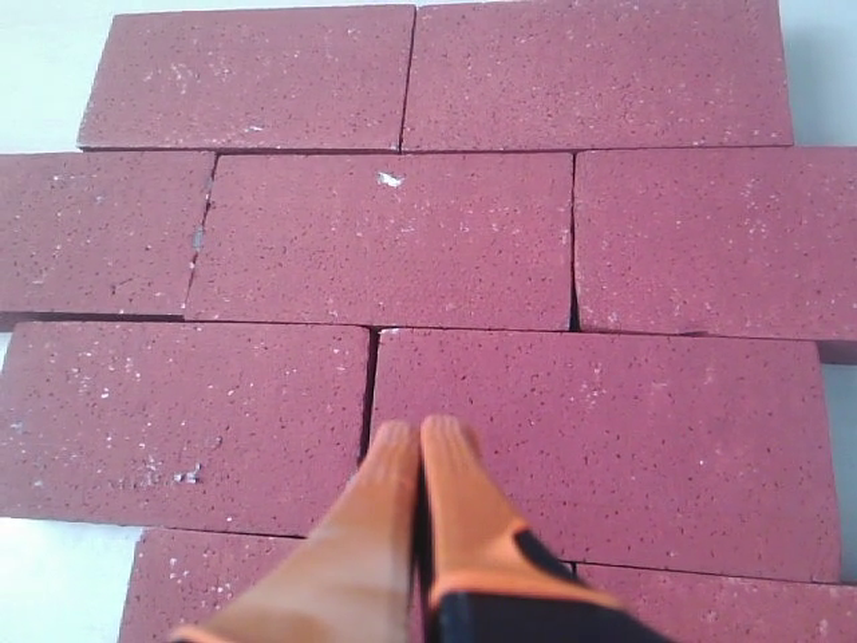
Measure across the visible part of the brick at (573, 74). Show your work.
True size ≈ 23.6 cm
Edge pixels: (410, 76), (785, 72)
Size in the image = √((785 - 410)² + (76 - 72)²) = 375 px
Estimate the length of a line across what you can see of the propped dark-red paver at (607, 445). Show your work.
True size ≈ 11.7 cm
Edge pixels: (603, 562), (612, 337)
Size in the image = √((612 - 603)² + (562 - 337)²) = 225 px
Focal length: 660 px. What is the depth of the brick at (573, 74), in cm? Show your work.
Depth = focal length × true size / size in the image = 660 × 23.6 / 375 = 41.5 cm
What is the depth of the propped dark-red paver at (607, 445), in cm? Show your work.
Depth = focal length × true size / size in the image = 660 × 11.7 / 225 = 34.3 cm
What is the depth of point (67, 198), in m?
0.463
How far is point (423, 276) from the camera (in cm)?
40.2
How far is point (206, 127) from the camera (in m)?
0.465
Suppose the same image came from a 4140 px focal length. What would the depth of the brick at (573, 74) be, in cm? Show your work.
Depth = focal length × true size / size in the image = 4140 × 23.6 / 375 = 260.5 cm
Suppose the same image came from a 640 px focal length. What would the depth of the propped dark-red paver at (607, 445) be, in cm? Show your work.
Depth = focal length × true size / size in the image = 640 × 11.7 / 225 = 33.3 cm
